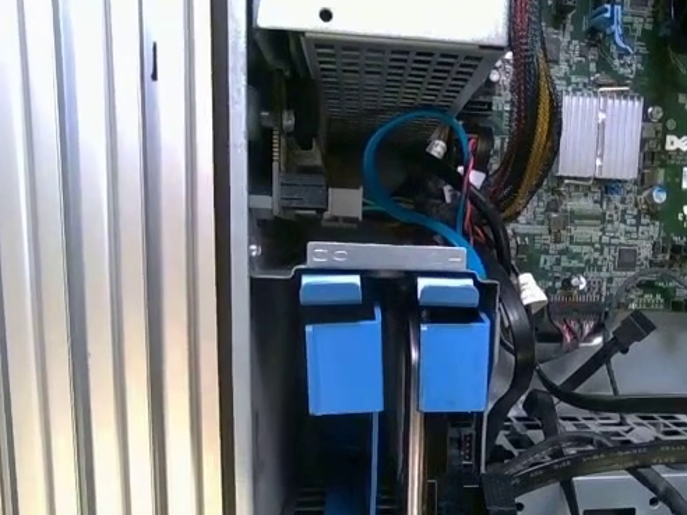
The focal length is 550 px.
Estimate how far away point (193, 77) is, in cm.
28.2
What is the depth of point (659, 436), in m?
0.28
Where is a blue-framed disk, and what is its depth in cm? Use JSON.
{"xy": [455, 360], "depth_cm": 15.7}
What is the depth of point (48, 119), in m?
0.27
